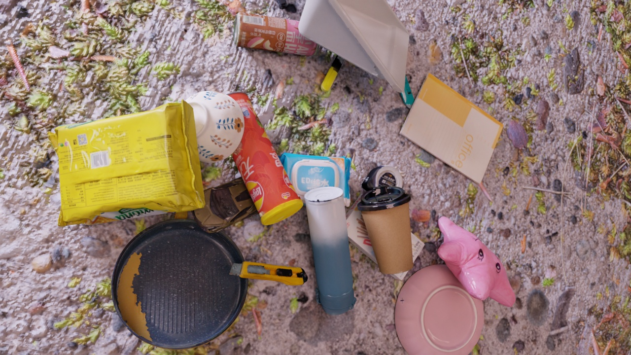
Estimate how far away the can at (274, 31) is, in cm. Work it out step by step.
Opposite edges: (234, 33), (316, 44)
Real size across the line of sight ≈ 14.6 cm
Size in pixels = sqrt((316 - 234)^2 + (44 - 33)^2) = 83 px
Focal length ≈ 450 px
Depth = focal length * real size / size in pixels = 450 * 14.6 / 83 = 79.2 cm
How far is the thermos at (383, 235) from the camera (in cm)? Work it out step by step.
Opposite edges: (385, 185), (388, 274)
Real size across the line of sight ≈ 15.4 cm
Size in pixels = sqrt((388 - 385)^2 + (274 - 185)^2) = 89 px
Depth = focal length * real size / size in pixels = 450 * 15.4 / 89 = 77.9 cm
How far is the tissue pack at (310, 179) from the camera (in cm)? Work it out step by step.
Opposite edges: (279, 159), (350, 164)
Real size across the line of sight ≈ 12.5 cm
Size in pixels = sqrt((350 - 279)^2 + (164 - 159)^2) = 71 px
Depth = focal length * real size / size in pixels = 450 * 12.5 / 71 = 79.2 cm
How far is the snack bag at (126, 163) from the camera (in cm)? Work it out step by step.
Opposite edges: (58, 172), (198, 153)
Real size across the line of sight ≈ 20.4 cm
Size in pixels = sqrt((198 - 58)^2 + (172 - 153)^2) = 141 px
Depth = focal length * real size / size in pixels = 450 * 20.4 / 141 = 65.1 cm
